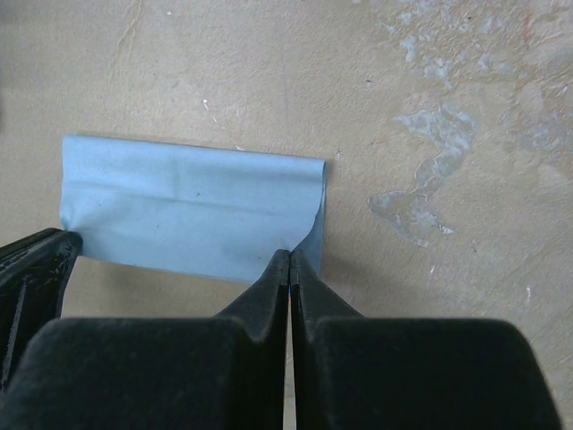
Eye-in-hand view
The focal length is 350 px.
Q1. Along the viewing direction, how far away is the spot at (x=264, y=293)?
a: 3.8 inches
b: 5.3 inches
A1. a

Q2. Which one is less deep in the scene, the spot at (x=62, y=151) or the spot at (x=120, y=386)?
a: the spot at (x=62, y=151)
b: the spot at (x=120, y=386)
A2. b

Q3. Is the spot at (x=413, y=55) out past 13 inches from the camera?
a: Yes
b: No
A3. b

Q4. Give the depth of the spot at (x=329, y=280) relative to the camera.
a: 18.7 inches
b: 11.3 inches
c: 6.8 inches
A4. c

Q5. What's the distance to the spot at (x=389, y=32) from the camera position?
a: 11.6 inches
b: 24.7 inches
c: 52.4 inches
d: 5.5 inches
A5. d

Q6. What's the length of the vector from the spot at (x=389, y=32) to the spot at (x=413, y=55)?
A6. 0.5 inches

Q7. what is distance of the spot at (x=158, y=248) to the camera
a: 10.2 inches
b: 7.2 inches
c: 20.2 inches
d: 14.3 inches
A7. b

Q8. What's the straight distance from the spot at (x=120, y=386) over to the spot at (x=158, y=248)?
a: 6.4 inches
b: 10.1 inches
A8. a

